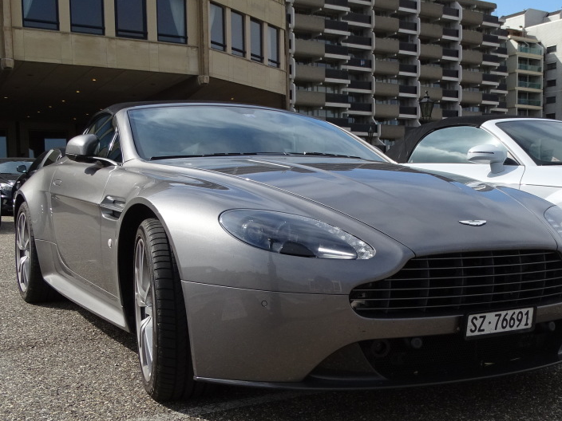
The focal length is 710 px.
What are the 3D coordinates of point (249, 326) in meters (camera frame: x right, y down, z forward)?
(-0.11, 0.40, 2.42)

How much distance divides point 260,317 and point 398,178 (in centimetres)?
111

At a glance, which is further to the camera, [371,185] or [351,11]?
[351,11]

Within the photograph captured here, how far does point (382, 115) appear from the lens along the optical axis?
71732 mm

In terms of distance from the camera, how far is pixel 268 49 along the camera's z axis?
36.1 metres

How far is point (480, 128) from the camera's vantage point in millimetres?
5677

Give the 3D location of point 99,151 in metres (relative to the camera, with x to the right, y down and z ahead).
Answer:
(-1.02, -0.33, 4.15)

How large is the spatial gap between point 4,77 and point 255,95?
38.3 ft

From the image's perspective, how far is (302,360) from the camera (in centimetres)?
238

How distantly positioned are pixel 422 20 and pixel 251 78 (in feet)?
157

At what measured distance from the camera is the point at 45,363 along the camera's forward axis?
11.6ft

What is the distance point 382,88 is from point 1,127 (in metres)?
39.6

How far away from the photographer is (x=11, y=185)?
53.6 ft

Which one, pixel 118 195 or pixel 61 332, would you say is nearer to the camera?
pixel 118 195

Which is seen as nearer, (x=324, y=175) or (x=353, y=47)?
(x=324, y=175)

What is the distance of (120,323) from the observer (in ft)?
10.9

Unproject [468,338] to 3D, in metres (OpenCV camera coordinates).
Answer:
(0.66, 0.45, 2.43)

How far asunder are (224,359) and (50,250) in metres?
2.41

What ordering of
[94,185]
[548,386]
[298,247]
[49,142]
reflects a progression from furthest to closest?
[49,142] > [94,185] > [548,386] > [298,247]

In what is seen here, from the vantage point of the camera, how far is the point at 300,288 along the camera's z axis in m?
2.36

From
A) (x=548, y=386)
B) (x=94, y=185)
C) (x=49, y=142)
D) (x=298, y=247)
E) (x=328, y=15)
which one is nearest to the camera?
(x=298, y=247)

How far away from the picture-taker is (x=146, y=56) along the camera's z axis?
31150 mm

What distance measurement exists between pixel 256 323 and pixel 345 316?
1.00 feet
